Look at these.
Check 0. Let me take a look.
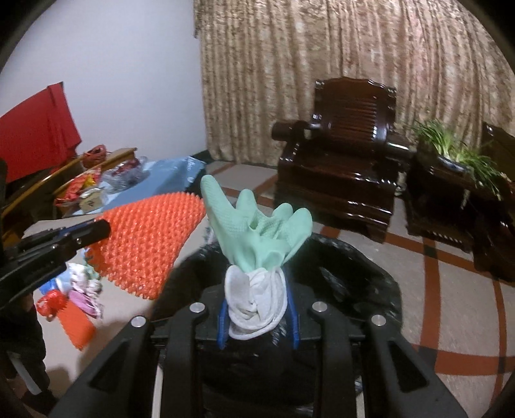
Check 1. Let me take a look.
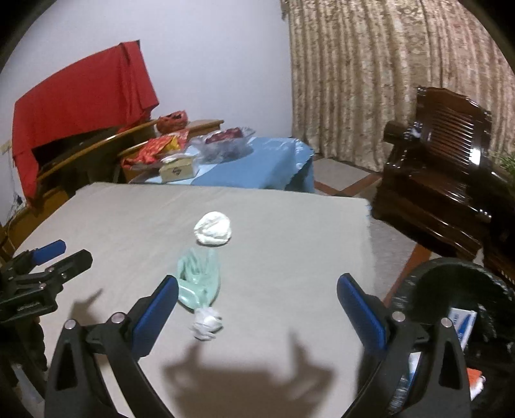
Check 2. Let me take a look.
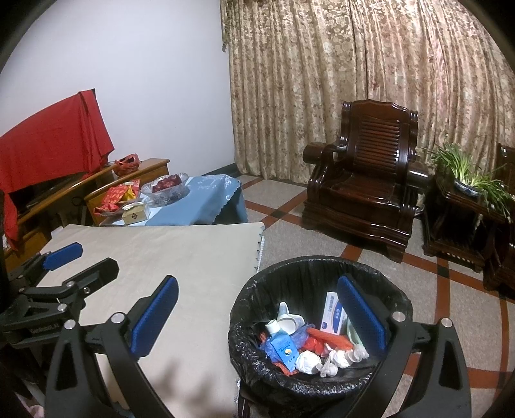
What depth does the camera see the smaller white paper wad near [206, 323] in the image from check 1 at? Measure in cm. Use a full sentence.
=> The z-distance from the camera to the smaller white paper wad near [206, 323] in the image from check 1 is 19.1 centimeters.
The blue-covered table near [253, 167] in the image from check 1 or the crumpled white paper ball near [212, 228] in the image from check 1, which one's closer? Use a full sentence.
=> Between the crumpled white paper ball near [212, 228] in the image from check 1 and the blue-covered table near [253, 167] in the image from check 1, the one more in the foreground is the crumpled white paper ball.
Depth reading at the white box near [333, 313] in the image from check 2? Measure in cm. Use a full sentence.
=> The estimated depth of the white box near [333, 313] in the image from check 2 from the camera is 41.3 centimeters.
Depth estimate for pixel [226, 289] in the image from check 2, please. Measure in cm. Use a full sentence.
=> The distance between the lens and pixel [226, 289] in the image from check 2 is 43.7 centimeters.
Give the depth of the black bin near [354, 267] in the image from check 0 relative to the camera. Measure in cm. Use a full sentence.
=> Seen from the camera, the black bin near [354, 267] in the image from check 0 lies at a depth of 29.9 centimeters.
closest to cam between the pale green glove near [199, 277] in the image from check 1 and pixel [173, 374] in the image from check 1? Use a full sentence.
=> Checking the pale green glove near [199, 277] in the image from check 1 against pixel [173, 374] in the image from check 1, the one with less depth is pixel [173, 374] in the image from check 1.
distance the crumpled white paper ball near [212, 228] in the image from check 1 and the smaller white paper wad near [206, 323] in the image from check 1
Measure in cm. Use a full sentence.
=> The Euclidean distance from the crumpled white paper ball near [212, 228] in the image from check 1 to the smaller white paper wad near [206, 323] in the image from check 1 measures 16.6 centimeters.
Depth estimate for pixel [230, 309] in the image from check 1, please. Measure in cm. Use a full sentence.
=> The distance from the camera to pixel [230, 309] in the image from check 1 is 23.2 centimeters.
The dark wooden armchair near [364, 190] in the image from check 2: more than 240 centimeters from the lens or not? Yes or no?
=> no
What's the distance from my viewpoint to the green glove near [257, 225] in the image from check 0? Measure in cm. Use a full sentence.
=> The green glove near [257, 225] in the image from check 0 is at a depth of 15.0 centimeters.
